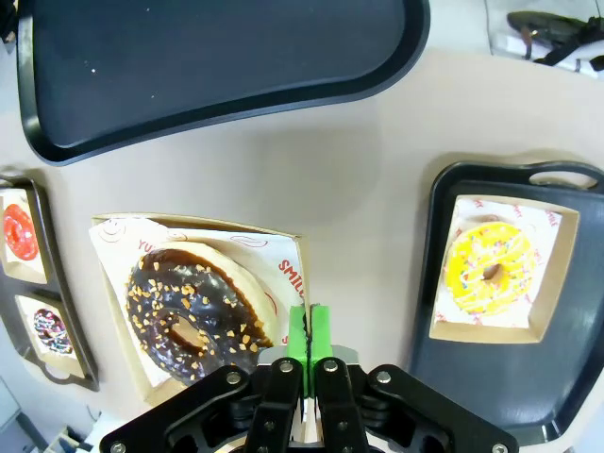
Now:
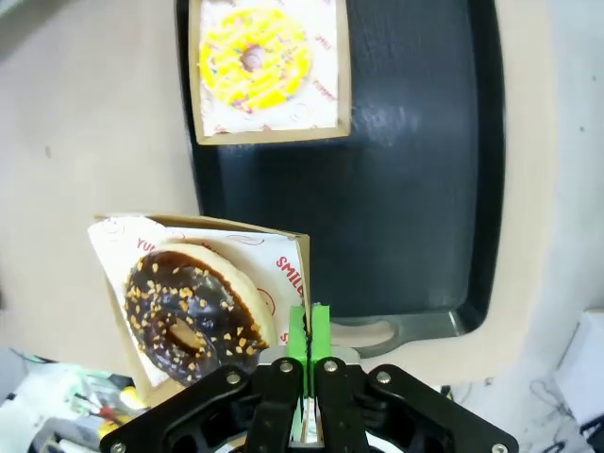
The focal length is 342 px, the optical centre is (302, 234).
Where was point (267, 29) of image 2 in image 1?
[515, 256]
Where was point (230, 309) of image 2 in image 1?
moved
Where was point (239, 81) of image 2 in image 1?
[479, 295]
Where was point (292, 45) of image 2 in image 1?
[527, 273]
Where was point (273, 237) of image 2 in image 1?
moved
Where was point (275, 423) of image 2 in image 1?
on the gripper
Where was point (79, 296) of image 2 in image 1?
hidden
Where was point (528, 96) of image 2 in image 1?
out of view
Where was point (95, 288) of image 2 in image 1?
hidden
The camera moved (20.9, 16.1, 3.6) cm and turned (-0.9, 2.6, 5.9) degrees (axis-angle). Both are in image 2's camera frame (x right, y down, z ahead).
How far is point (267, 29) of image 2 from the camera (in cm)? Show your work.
Match in image 1: (515, 256)
Lens distortion: too large to triangulate
Depth ≈ 24.1 cm
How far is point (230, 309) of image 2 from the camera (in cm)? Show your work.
Match in image 1: it moved, so can't triangulate
Depth ≈ 13.4 cm
